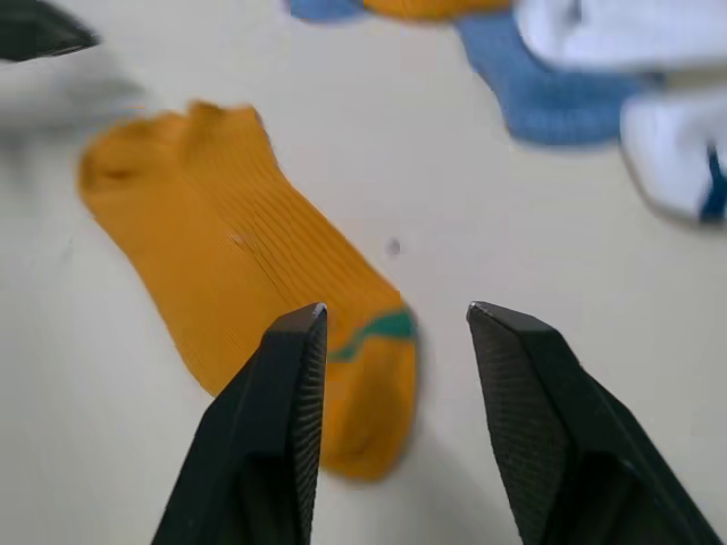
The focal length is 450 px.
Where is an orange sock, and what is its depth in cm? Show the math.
Position in the image: (231, 250)
Endpoints: (181, 354), (336, 231)
Size in pixels = sqrt((336 - 181)^2 + (354 - 231)^2) = 198 px
Physical size: about 7.1 cm
Depth = focal length * physical size / size in pixels = 450 * 7.1 / 198 = 16.1 cm
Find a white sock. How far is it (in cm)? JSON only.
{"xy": [592, 34], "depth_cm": 19.7}
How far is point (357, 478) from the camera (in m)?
0.12
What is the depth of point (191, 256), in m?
0.17
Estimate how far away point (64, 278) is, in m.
0.19
